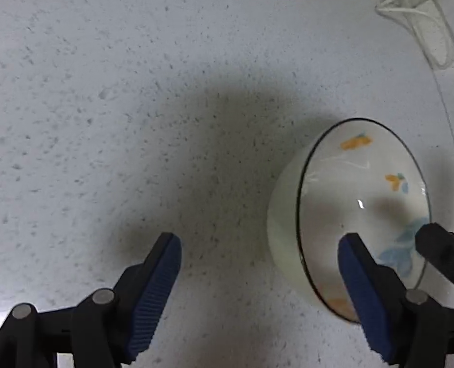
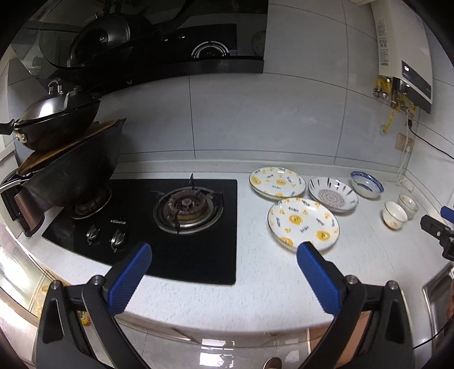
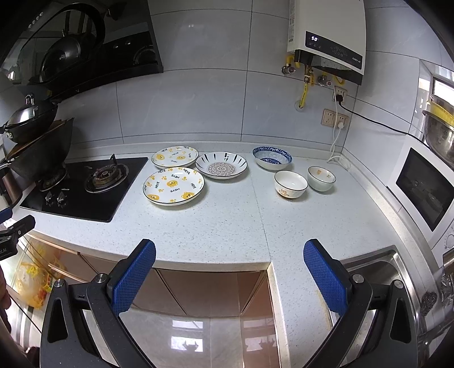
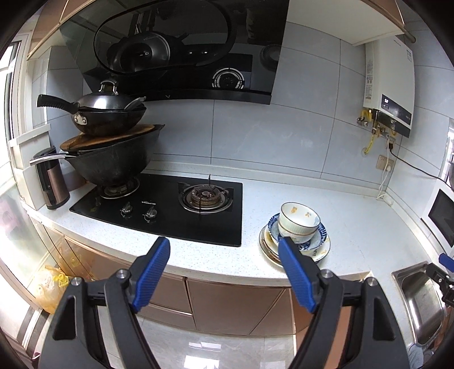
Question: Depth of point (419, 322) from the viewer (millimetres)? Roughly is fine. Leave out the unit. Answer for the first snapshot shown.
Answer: 62

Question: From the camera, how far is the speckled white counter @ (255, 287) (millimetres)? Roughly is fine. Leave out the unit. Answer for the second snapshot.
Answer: 293

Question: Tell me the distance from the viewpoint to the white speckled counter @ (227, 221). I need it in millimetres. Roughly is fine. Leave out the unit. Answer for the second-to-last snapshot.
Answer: 440

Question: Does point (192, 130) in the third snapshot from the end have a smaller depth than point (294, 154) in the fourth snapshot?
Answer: yes

